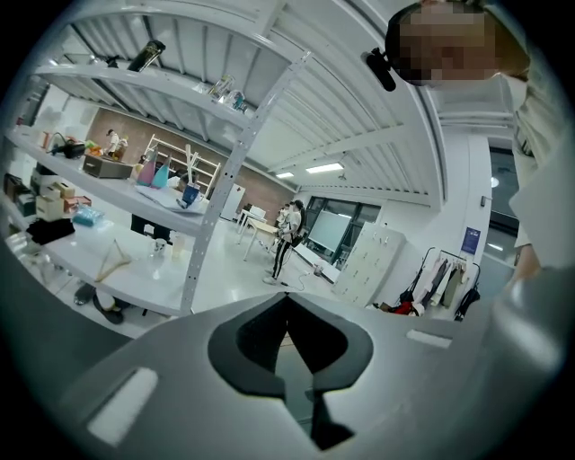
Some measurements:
Is there a white shelving rack in view?
Yes.

What's the 3D distance the spot at pixel 248,263 to the spot at pixel 327,130? Reply in plain English.
Roughly 9.6 feet in a straight line.

